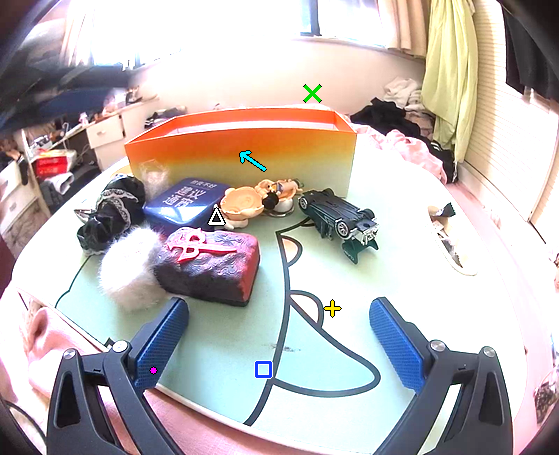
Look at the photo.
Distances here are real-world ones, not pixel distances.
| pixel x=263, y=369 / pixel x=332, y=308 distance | 5 cm |
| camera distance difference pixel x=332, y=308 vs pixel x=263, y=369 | 3 cm |
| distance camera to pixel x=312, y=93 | 115 cm |
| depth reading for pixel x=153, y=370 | 7 cm |
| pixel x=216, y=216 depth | 18 cm |
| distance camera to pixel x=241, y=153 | 20 cm |
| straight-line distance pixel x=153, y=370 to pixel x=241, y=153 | 19 cm |
